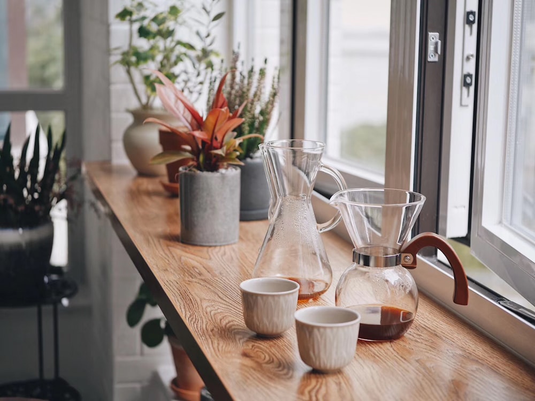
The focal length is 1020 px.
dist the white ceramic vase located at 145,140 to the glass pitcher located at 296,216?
0.92 m
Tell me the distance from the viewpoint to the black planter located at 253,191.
1.88 m
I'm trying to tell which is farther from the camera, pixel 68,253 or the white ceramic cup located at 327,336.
pixel 68,253
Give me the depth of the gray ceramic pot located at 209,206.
1.70 m
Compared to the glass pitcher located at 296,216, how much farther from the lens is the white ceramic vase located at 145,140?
0.85 m
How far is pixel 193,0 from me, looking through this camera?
2.58 m
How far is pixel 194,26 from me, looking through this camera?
2.59 m
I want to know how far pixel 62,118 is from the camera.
3.04 m
